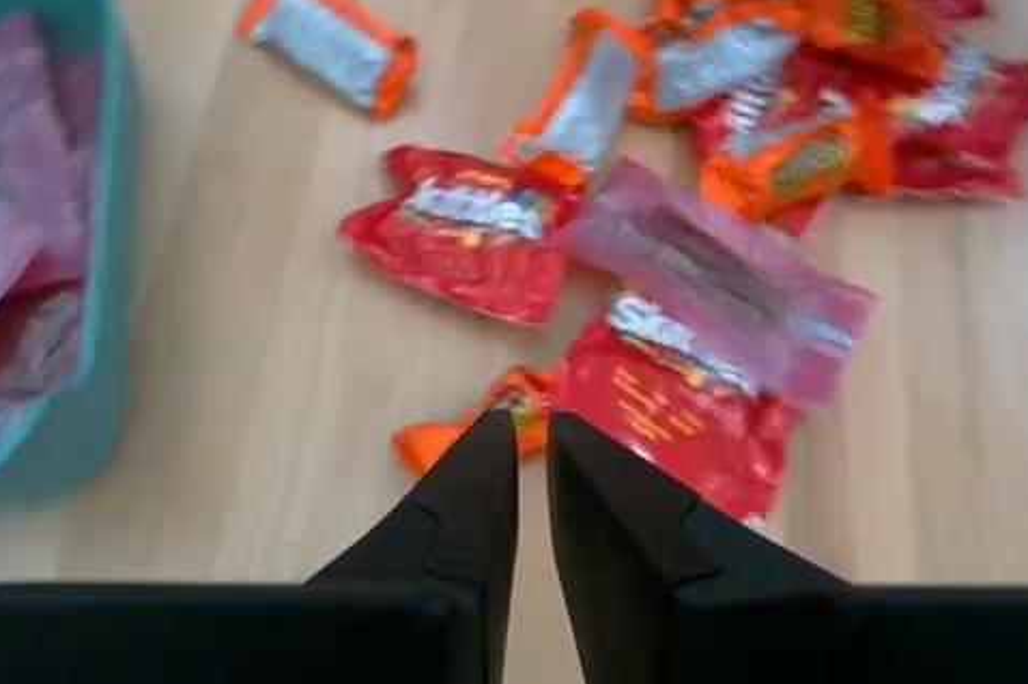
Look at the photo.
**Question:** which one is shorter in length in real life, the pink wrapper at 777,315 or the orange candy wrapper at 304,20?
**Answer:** orange candy wrapper

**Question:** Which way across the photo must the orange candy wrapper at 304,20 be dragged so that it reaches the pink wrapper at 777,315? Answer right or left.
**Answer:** right

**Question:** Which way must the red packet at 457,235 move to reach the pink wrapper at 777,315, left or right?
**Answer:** right

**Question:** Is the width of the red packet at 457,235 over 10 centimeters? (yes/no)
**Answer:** no

